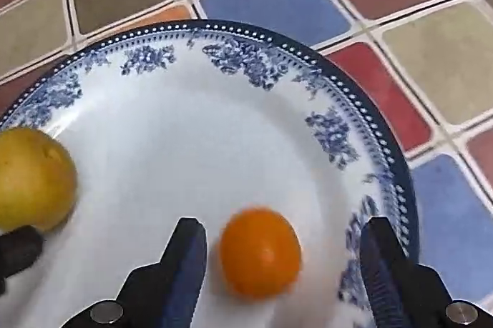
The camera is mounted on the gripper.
Input: Exchanging the orange at pixel column 260, row 252 with the pear, does the orange at pixel column 260, row 252 travel toward the image's left or right side?
Output: left
Input: From the camera's view, which side of the orange at pixel column 260, row 252 should you push, right or left, to slide it away from the pear?
Output: left
